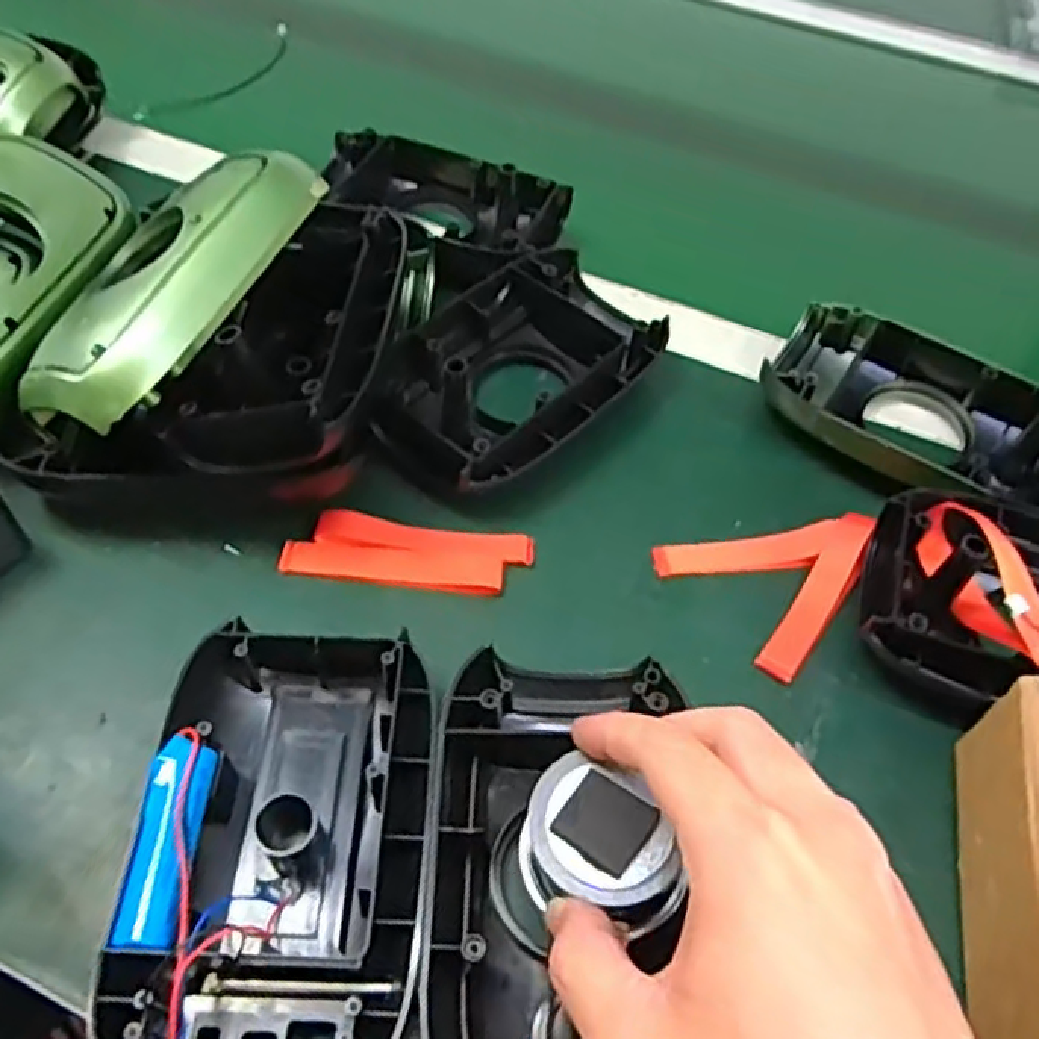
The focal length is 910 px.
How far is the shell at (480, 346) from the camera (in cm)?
46.5
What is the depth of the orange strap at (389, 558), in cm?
41.5
